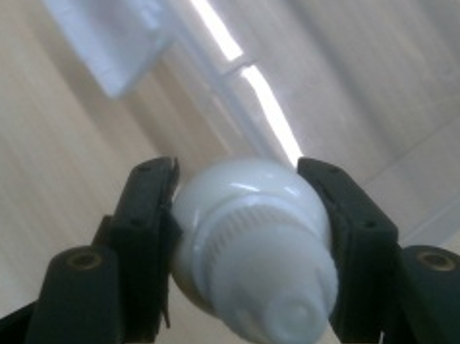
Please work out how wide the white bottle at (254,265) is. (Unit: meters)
0.030
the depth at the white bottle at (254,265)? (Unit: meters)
0.068
